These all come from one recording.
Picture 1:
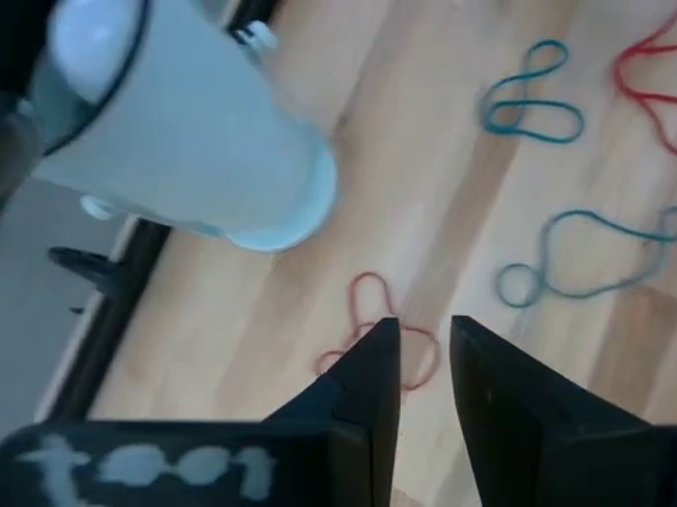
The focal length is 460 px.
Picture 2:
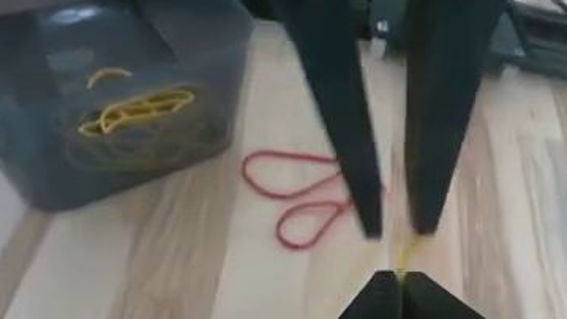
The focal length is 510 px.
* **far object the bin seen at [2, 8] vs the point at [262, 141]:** The bin seen at [2, 8]
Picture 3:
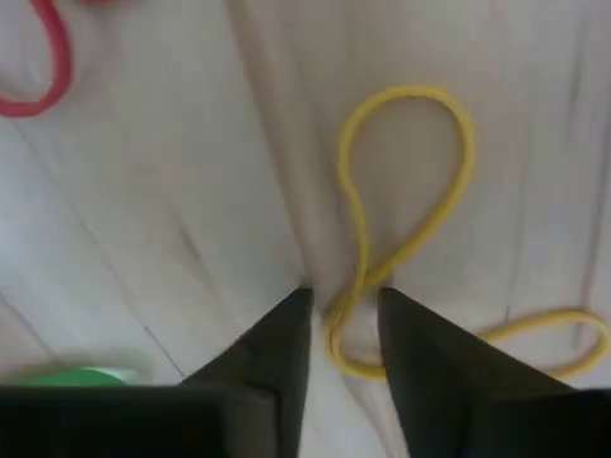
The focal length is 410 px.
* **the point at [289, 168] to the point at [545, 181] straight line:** 5.2 centimetres
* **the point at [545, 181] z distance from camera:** 8.3 centimetres
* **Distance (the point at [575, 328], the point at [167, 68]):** 11.6 centimetres
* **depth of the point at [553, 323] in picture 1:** 27.6 centimetres
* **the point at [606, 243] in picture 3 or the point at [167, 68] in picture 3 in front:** The point at [167, 68] in picture 3
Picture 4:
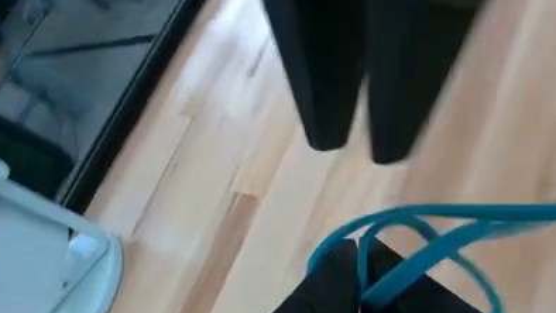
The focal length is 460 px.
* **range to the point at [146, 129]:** 46.2 centimetres
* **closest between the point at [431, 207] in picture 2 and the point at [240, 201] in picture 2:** The point at [431, 207] in picture 2
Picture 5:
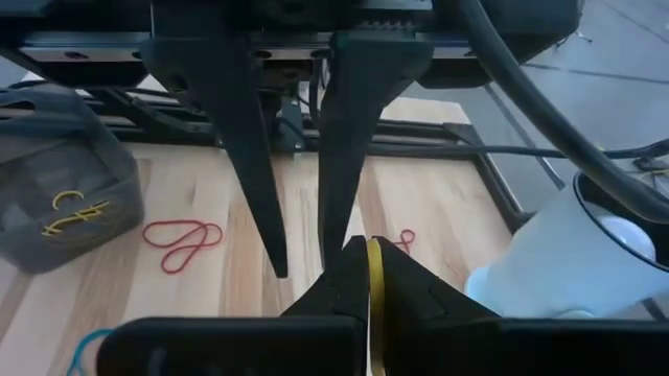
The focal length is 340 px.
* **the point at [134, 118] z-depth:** 44.7 centimetres
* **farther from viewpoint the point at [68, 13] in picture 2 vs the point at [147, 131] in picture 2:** The point at [68, 13] in picture 2
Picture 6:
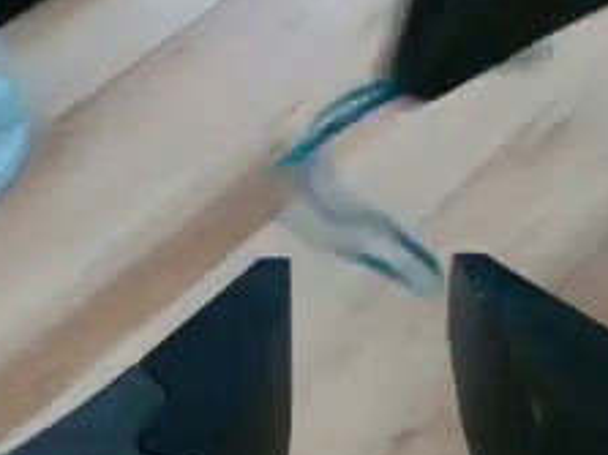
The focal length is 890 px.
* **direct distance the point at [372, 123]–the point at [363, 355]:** 10.5 centimetres
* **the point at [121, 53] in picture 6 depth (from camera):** 42.6 centimetres
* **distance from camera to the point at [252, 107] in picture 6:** 37.8 centimetres
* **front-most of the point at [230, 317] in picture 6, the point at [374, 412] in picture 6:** The point at [230, 317] in picture 6
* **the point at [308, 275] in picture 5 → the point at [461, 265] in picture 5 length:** 20.2 centimetres
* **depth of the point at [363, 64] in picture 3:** 7.0 centimetres
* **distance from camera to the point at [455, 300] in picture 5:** 6.5 centimetres
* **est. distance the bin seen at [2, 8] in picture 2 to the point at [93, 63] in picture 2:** 8.3 centimetres
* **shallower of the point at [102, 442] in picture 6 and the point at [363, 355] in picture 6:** The point at [102, 442] in picture 6
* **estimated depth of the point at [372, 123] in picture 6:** 35.3 centimetres
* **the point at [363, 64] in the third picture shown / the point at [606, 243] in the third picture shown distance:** 7.0 centimetres
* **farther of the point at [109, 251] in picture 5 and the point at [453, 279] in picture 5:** The point at [453, 279] in picture 5
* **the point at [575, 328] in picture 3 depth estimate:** 10.8 centimetres
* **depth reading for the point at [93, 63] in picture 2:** 36.4 centimetres
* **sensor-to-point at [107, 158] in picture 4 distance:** 46.8 centimetres
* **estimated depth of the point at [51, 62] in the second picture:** 36.1 centimetres
